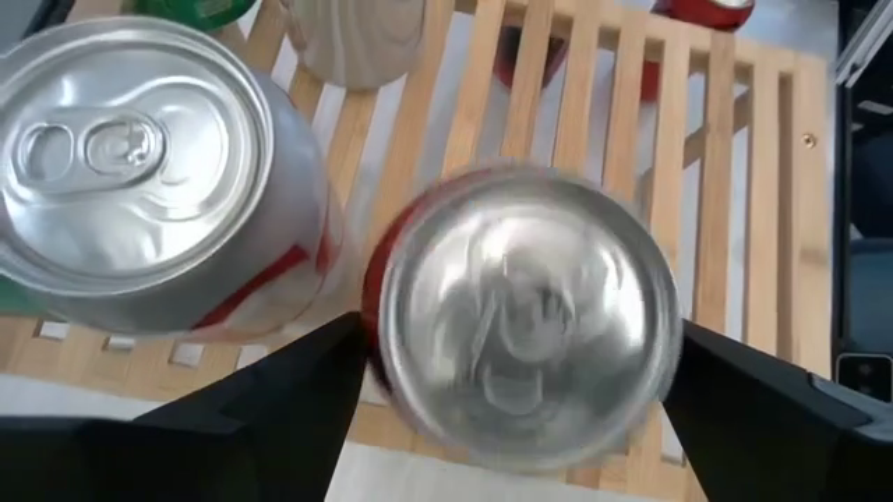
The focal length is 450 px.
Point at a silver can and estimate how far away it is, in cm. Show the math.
Position in the image: (522, 301)
Edge pixels: (379, 348), (674, 287)
Size in the image = sqrt((674 - 379)^2 + (348 - 287)^2) = 301 px
Real size ≈ 5.6 cm
Distance = focal length * real size / size in the image = 450 * 5.6 / 301 = 8.4 cm
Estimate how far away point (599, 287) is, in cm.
8.2
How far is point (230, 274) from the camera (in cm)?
8.3
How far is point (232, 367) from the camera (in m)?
0.188
